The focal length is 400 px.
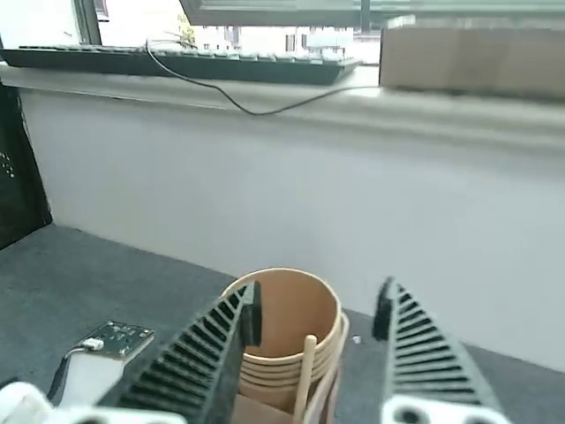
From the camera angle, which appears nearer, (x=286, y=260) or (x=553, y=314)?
(x=553, y=314)

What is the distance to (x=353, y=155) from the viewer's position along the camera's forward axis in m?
0.419

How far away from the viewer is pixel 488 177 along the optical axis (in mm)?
371

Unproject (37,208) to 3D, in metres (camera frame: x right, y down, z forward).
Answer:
(-0.438, -0.007, 0.683)

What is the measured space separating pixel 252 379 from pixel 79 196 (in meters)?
0.550

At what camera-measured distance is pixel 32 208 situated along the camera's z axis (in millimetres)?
676

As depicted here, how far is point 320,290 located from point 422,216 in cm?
19.2

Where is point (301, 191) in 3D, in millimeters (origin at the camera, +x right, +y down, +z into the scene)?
(9, -25, 467)

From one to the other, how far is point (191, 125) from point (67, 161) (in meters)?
0.267

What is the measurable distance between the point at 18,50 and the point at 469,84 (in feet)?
1.910

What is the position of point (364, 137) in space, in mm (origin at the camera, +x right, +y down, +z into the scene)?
(72, -76, 406)

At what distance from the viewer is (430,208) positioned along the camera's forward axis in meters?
0.409

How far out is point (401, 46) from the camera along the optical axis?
35.7 cm

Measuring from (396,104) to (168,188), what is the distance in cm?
34.0

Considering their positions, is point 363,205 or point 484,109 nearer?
point 484,109

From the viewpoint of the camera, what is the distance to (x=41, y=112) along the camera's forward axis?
0.604 meters

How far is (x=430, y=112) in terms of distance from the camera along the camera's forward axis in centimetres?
36.0

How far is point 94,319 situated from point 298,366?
0.365 m

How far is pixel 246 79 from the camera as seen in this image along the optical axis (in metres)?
0.425

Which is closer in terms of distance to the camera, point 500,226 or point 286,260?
point 500,226

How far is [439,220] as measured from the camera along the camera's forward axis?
0.410m
